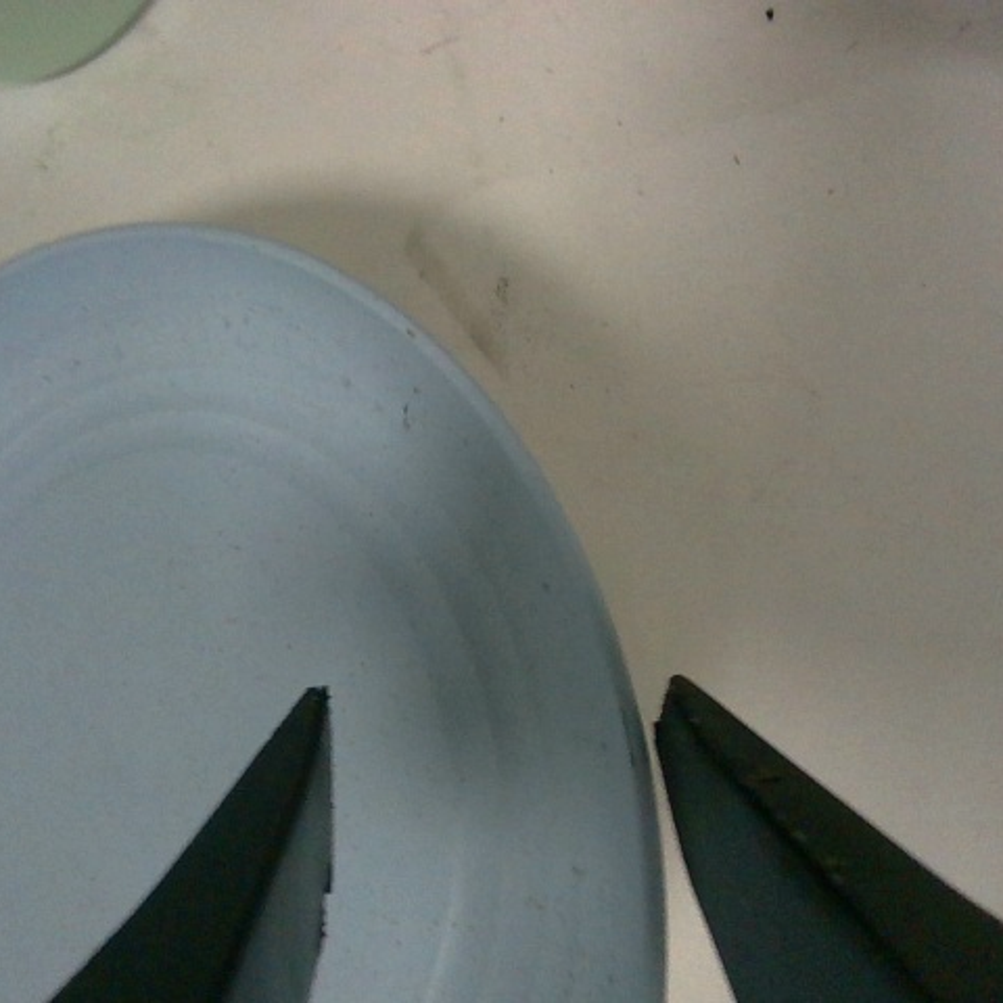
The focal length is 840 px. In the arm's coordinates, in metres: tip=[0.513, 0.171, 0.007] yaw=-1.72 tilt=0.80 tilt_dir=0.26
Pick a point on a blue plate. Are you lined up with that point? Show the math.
Blue plate: pixel (99, 667)
Going straight down, the gripper lands at: (531, 693)
Offset right in the picture ≈ -0.105 m
Offset up in the picture ≈ 0.003 m
Picture right, in the arm's axes = (cos(yaw), sin(yaw)) = (cos(-1.72), sin(-1.72)) = (-0.149, -0.989)
Picture up, in the arm's axes = (-sin(yaw), cos(yaw)) = (0.989, -0.149)
Move = offset right × picture right + offset up × picture up = -0.105 × (-0.149, -0.989) + 0.003 × (0.989, -0.149) = (0.019, 0.103) m
Goal = tip + move = (0.513, 0.171) + (0.019, 0.103) = (0.532, 0.274) m
Length of the move = √(0.019² + 0.103²) = 0.105 m
Lined up (within 0.02 m)? 0.105 ≥ 0.02, so no
